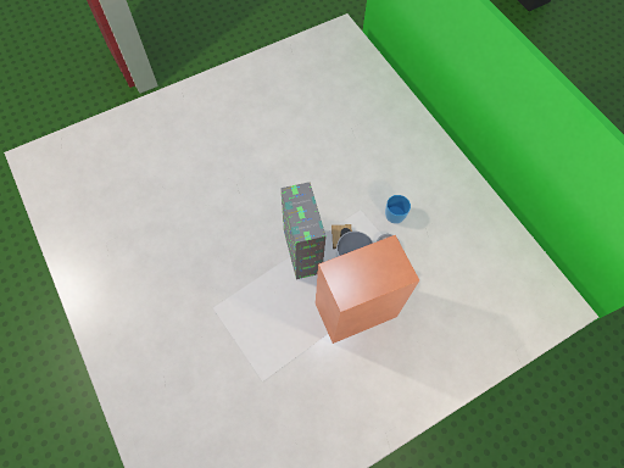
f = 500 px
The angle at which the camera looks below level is 65°.
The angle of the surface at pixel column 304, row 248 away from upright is 0°.
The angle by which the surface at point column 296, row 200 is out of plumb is 90°.
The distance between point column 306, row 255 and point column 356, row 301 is 0.206 m.
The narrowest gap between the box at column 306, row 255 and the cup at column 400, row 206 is 0.197 m.
